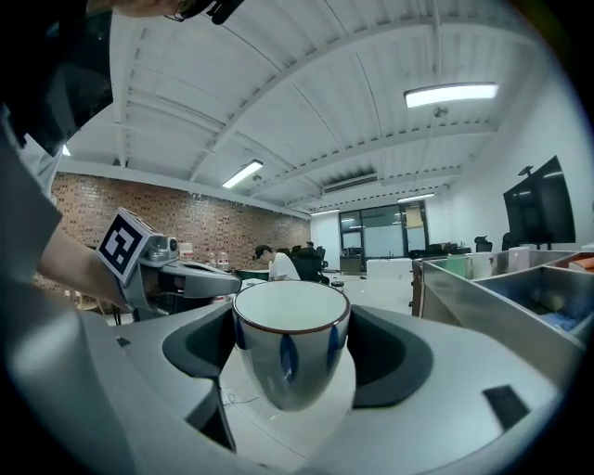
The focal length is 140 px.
which of the spot at 259,109 and the spot at 186,146 does the camera see from farther away -> the spot at 186,146
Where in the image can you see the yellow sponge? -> can't see any yellow sponge
Are the camera and the spot at 399,228 more than 3.1m apart? -> yes
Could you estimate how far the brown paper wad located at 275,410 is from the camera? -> not visible
How far into the scene is the cup located at 290,343, counting from the camera? -> 0.07m
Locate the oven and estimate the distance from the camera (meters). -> not in view
